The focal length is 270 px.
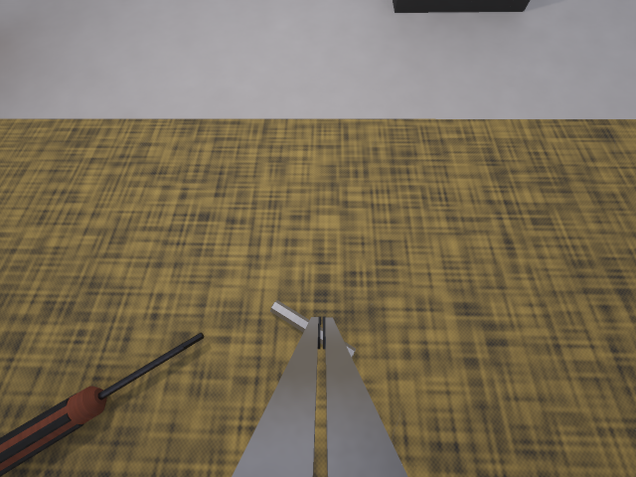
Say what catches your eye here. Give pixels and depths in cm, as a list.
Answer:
- screwdriver (68, 416): 12.3 cm

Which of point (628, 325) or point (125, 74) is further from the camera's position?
point (125, 74)

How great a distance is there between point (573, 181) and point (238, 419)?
25.8 cm

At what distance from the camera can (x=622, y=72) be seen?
121.4 centimetres

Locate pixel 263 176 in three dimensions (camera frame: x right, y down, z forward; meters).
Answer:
(-0.039, -0.045, 0.197)

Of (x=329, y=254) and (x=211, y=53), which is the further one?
(x=211, y=53)

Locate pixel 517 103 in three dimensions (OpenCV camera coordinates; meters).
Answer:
(0.830, -0.561, 1.141)

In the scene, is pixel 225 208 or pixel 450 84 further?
pixel 450 84

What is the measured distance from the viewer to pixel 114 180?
198 mm

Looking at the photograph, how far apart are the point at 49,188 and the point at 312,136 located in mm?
194

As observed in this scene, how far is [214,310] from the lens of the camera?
157 millimetres

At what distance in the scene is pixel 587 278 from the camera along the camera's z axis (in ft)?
0.53

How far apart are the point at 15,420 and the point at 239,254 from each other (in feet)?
0.44

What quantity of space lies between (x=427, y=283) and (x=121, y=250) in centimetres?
19.1

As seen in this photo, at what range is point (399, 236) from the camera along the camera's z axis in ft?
0.57

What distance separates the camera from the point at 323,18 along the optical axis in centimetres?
144.3

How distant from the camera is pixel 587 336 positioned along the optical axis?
147mm

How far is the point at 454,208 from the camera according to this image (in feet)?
0.60
